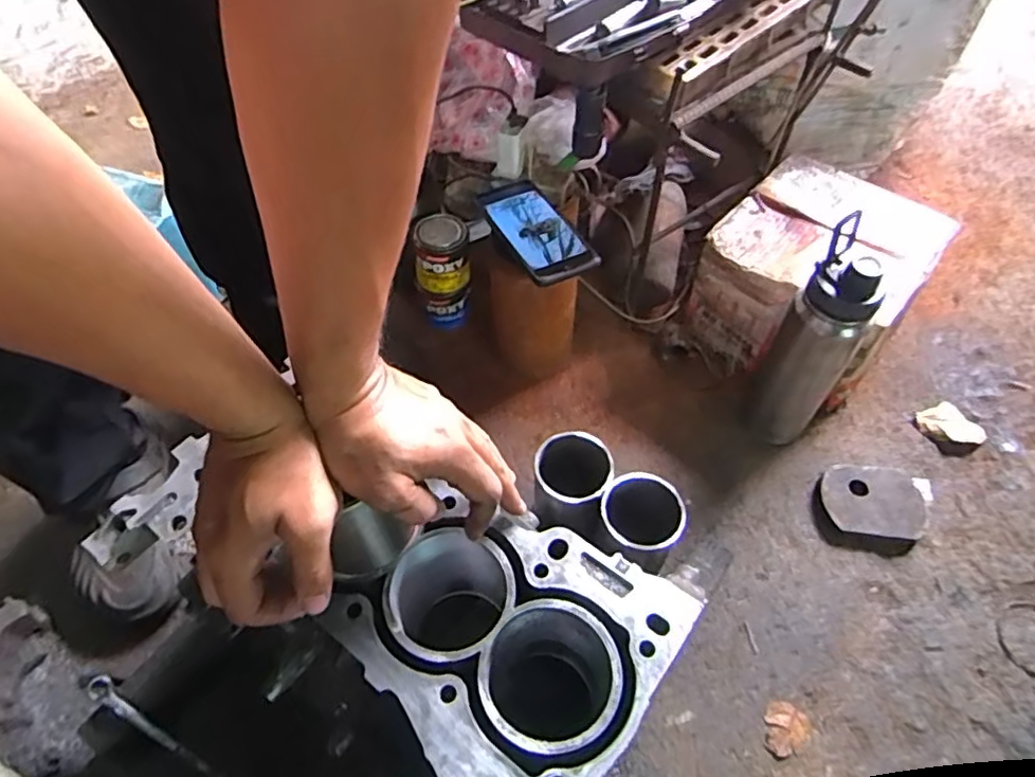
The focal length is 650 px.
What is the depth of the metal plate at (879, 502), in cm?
74.5
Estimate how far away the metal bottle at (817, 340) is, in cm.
71.6
